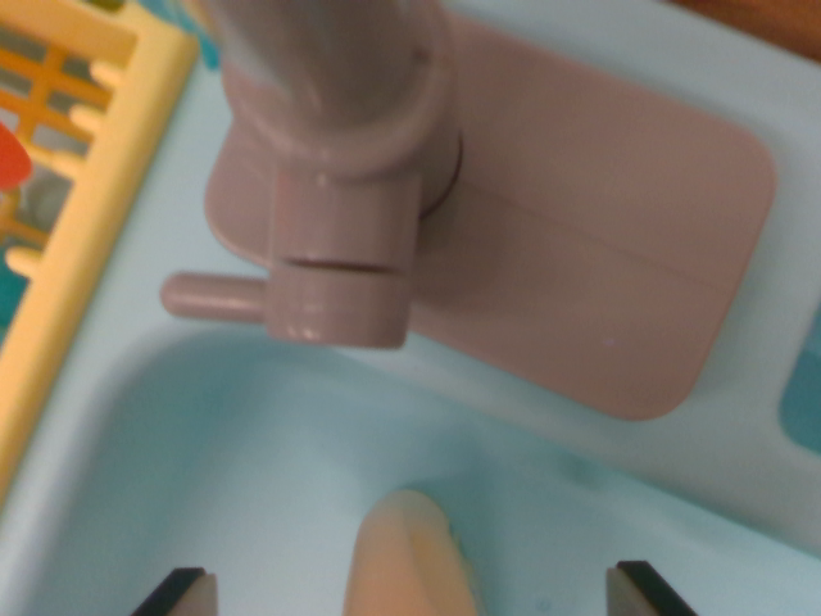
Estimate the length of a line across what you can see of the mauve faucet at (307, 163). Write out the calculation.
True size ~ 3.7 cm
Opposite edges: (221, 153), (453, 181)
Apparent size = sqrt((453 - 221)**2 + (181 - 153)**2) = 234 px
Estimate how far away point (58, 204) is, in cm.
20.2
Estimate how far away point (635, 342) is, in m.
0.12
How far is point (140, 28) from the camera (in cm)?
13.8
